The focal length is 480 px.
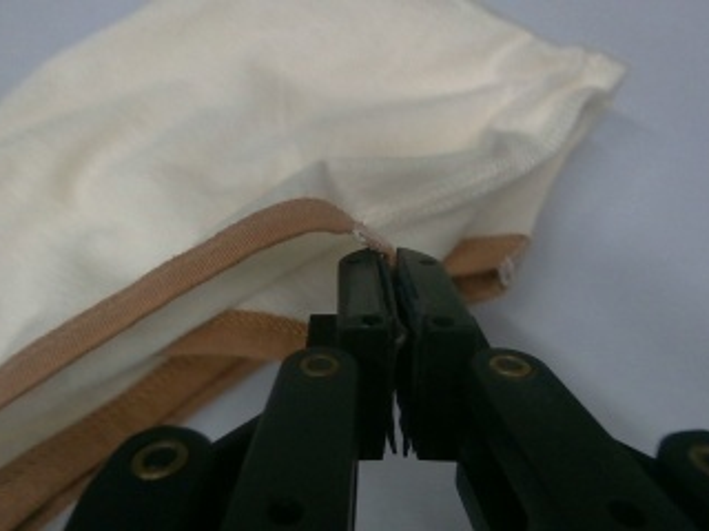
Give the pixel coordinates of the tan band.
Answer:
(202, 266)

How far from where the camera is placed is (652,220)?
0.458 ft

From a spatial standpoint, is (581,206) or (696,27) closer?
(581,206)

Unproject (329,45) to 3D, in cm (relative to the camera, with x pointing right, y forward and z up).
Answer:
(-0.7, 13.8, 6.3)

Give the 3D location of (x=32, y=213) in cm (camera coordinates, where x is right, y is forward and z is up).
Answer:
(-7.3, 10.6, 1.2)

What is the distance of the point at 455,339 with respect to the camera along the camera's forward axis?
74 mm

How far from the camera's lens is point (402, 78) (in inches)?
5.04

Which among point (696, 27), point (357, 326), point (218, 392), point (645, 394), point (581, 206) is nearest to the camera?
point (357, 326)

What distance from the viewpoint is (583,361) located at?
0.12 meters

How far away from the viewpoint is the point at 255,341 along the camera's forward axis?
0.317ft

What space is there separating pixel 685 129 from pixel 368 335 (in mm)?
136

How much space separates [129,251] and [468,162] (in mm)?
74

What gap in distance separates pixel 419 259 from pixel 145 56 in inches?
4.15

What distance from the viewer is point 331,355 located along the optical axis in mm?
73

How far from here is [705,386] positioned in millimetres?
122

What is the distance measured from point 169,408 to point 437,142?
8.4cm

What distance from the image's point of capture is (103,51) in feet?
0.46

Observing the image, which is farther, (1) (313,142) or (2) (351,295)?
(1) (313,142)
